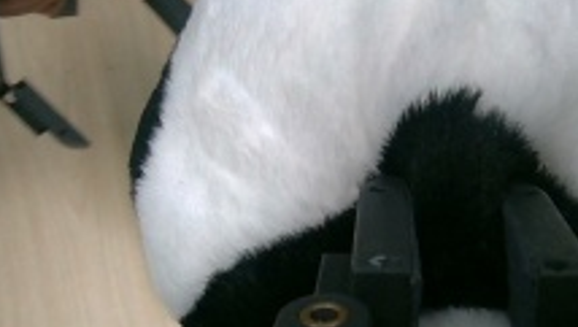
(1) Of the two, the point at (417, 133) and the point at (541, 263), which one is farther back? Use a full sentence.
Solution: Of the point at (417, 133) and the point at (541, 263), the camera is farther from the point at (417, 133).
(2) Depth estimate for the panda at (425, 28), please. Use a full sentence.
Solution: The range from the camera to the panda at (425, 28) is 0.096 m.
(3) Guess how far the point at (517, 198) is from the lens. Use a full sentence.
Solution: From the look of it, the point at (517, 198) is 0.088 m from the camera.
(4) Need depth of the point at (17, 133) from the camera. Use a full sentence.
Solution: From the look of it, the point at (17, 133) is 0.465 m from the camera.
(5) Estimate depth: the point at (90, 4). Use a full sentence.
Solution: The image puts the point at (90, 4) at a depth of 0.522 m.
